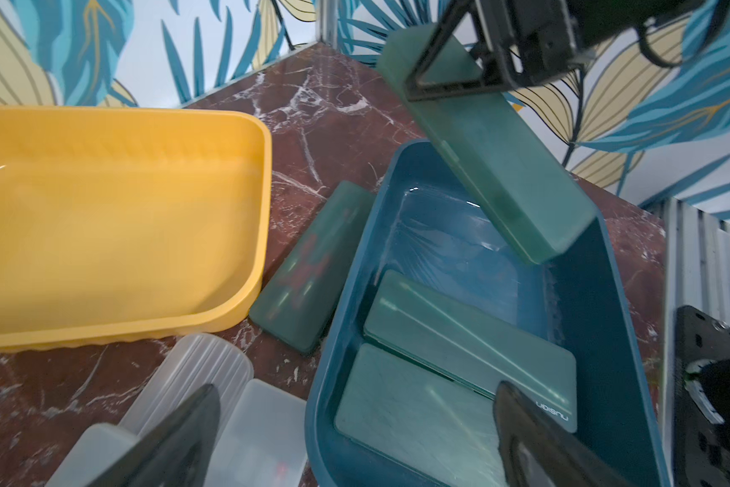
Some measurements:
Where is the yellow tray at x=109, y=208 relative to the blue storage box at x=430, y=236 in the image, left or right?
left
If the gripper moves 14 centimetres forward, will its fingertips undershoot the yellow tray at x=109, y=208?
Yes.
